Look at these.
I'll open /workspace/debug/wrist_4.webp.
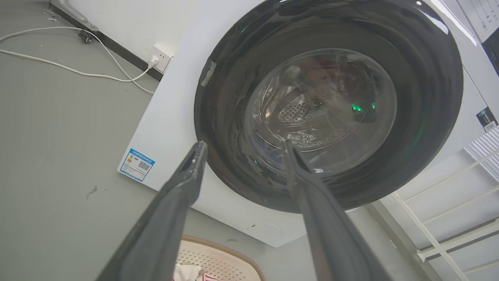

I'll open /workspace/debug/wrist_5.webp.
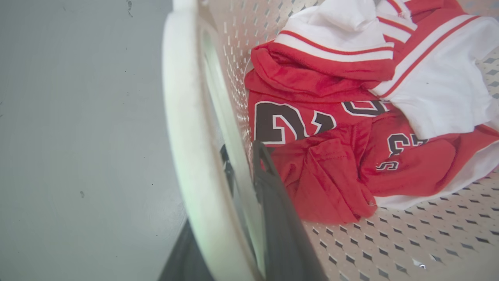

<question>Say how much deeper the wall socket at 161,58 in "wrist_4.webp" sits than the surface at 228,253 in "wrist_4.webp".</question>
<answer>about 49 centimeters</answer>
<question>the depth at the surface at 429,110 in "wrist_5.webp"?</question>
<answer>about 17 centimeters</answer>
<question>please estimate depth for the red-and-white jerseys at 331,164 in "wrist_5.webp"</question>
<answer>about 19 centimeters</answer>
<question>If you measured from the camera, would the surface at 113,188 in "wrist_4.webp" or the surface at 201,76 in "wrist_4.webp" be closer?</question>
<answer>the surface at 201,76 in "wrist_4.webp"</answer>
